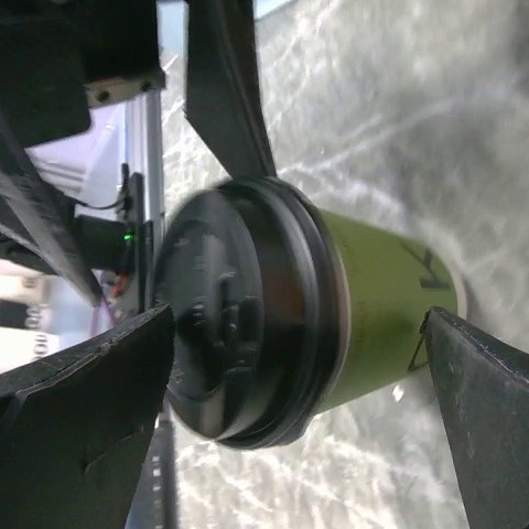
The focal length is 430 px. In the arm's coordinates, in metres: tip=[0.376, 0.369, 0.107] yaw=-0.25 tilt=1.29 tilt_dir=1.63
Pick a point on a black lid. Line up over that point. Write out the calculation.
Black lid: at (247, 283)
Spot straight below the gripper: (300, 315)
Error right in the image ≈ 0.014 m (measured in the arm's xy plane; from this camera angle, the point appears left of the landing spot)
Error up in the image ≈ 0.003 m
Image right, in the arm's axes = (cos(yaw), sin(yaw)) = (cos(-0.25), sin(-0.25)) = (0.969, -0.247)
Image up, in the arm's axes = (-sin(yaw), cos(yaw)) = (0.247, 0.969)
Move = error right × image right + error up × image up = 0.014 × (0.969, -0.247) + 0.003 × (0.247, 0.969) = (0.014, -0.001) m
Target = tip + move = (0.376, 0.369) + (0.014, -0.001) = (0.390, 0.368) m
Length of the move = √(0.014² + (-0.001)²) = 0.014 m
Lined up to begin with (within 0.02 m)? 0.014 < 0.02, so yes
